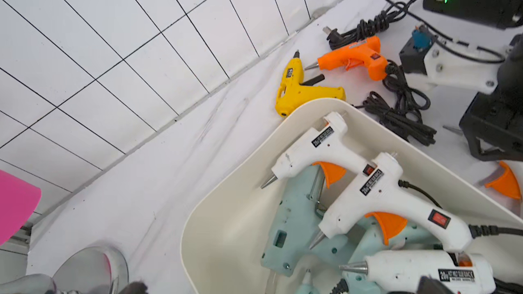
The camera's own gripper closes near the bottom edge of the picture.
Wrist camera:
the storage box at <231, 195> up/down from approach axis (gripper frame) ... Down 0.130 metres.
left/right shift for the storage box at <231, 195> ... Left 0.053 metres.
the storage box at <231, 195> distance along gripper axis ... 0.212 metres.
